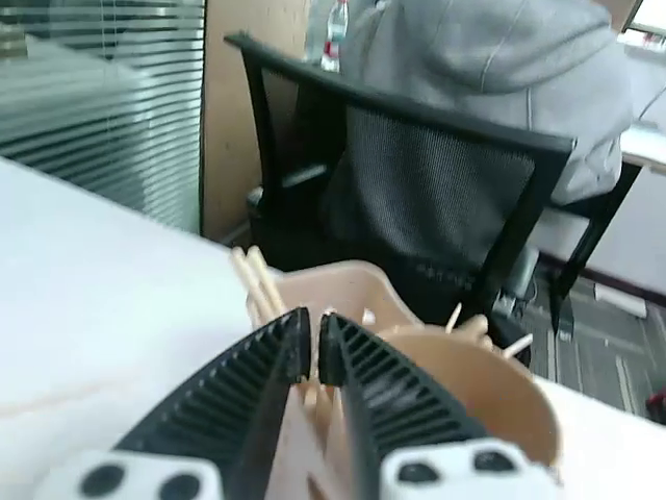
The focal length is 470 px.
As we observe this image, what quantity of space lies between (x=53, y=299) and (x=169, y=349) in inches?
5.16

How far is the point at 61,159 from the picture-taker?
849mm

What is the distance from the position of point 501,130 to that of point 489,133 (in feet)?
0.048

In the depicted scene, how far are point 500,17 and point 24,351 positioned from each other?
65.5cm

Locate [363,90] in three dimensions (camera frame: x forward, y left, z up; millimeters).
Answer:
(591, -46, 190)

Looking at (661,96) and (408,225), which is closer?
(408,225)

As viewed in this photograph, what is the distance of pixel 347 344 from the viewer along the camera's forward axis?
116mm

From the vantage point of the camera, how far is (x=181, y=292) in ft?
1.619

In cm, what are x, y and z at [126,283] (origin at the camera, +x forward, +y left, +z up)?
(49.1, 20.7, -4.3)

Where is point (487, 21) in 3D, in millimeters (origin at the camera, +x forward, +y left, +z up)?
(629, -213, 293)

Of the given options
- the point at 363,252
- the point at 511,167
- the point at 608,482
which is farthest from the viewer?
the point at 363,252

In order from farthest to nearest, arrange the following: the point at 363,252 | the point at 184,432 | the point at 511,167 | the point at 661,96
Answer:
the point at 661,96
the point at 363,252
the point at 511,167
the point at 184,432

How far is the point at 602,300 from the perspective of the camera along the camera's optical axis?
1860mm

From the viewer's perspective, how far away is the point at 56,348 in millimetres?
403

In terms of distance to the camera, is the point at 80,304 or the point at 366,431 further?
the point at 80,304

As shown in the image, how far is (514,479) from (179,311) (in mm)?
433

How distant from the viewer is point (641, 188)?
170.6 cm

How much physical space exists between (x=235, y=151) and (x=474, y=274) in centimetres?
59.0

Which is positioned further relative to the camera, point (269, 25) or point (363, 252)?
point (269, 25)

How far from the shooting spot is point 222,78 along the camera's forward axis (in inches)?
36.93

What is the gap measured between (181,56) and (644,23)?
1.632 metres

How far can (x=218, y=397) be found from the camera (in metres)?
0.096

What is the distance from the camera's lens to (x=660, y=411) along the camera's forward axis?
1.397 m
